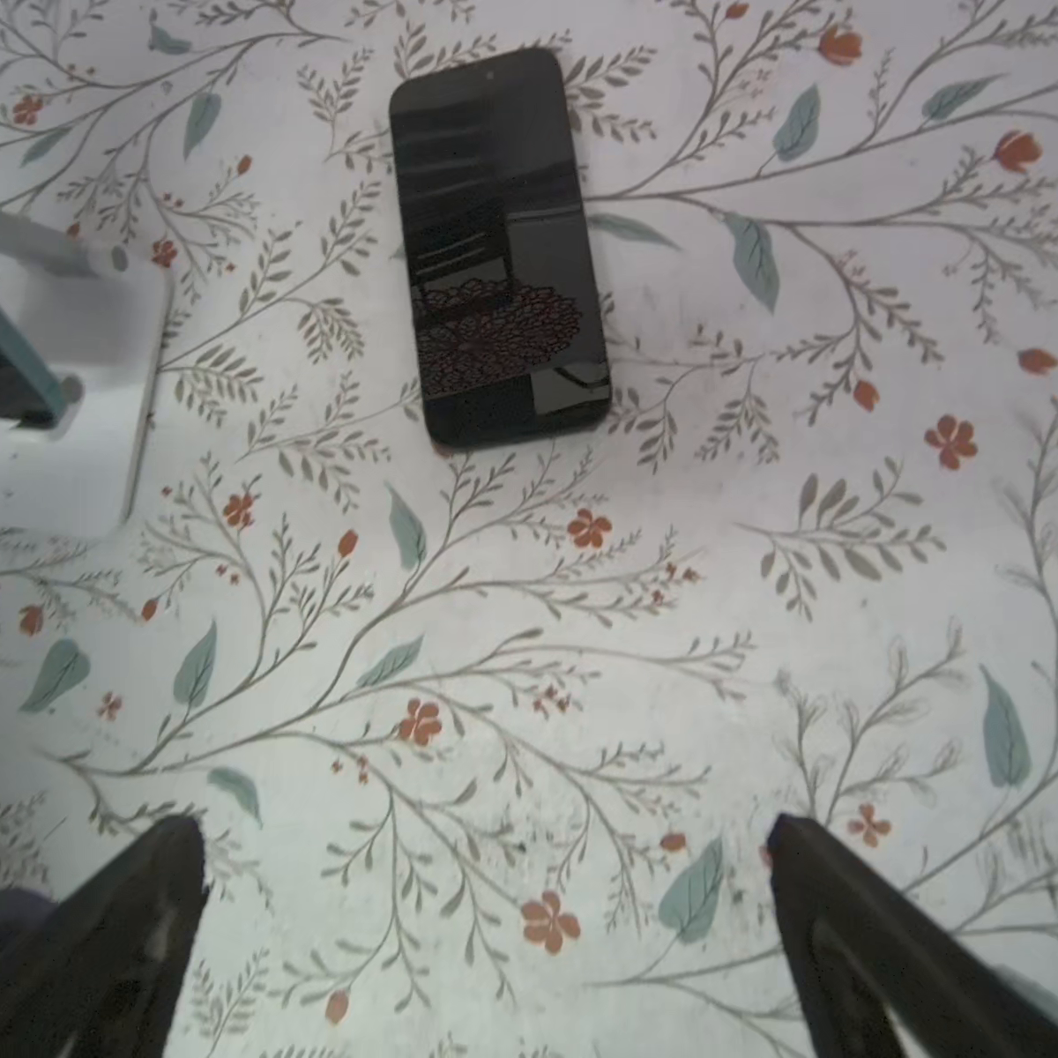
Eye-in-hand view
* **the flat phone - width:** 7.2 cm
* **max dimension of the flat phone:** 15.1 cm
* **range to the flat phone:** 23.0 cm
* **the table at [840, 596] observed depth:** 20.3 cm
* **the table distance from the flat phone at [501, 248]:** 17.1 cm
